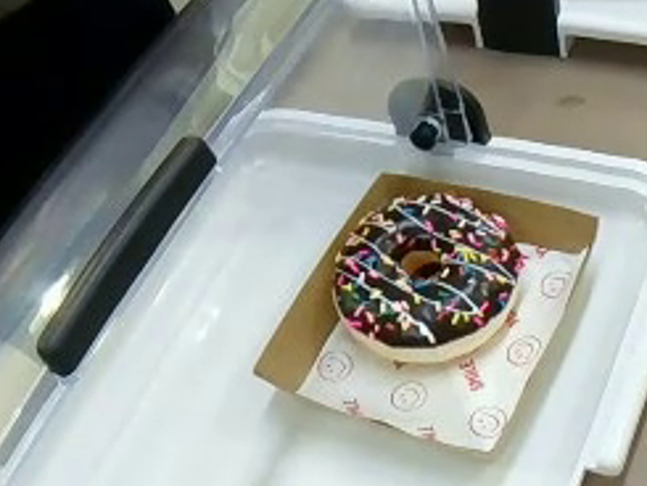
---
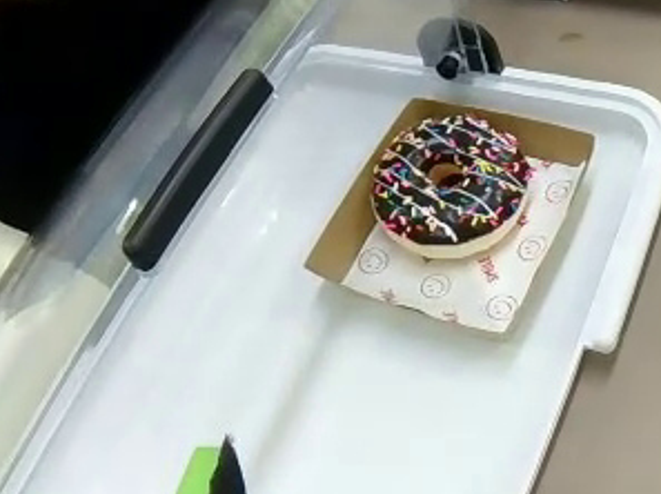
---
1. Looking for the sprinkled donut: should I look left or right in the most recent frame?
Right
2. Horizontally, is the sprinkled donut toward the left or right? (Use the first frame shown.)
Right
